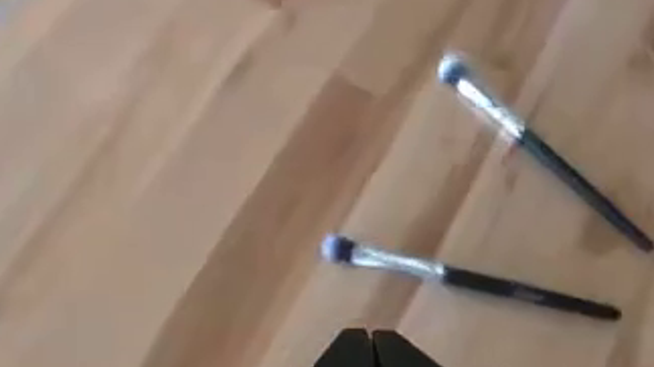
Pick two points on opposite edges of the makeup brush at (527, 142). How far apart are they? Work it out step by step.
Real size ≈ 13.6 cm
Opposite edges: (441, 60), (639, 248)
Apparent size = √((639 - 441)² + (248 - 60)²) = 273 px
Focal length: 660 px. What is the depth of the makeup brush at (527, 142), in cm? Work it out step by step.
Distance = focal length × real size / apparent size = 660 × 13.6 / 273 = 32.9 cm
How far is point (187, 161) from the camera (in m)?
0.306
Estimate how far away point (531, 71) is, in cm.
34.5
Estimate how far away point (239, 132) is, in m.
0.314
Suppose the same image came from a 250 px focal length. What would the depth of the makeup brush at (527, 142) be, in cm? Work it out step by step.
Distance = focal length × real size / apparent size = 250 × 13.6 / 273 = 12.5 cm
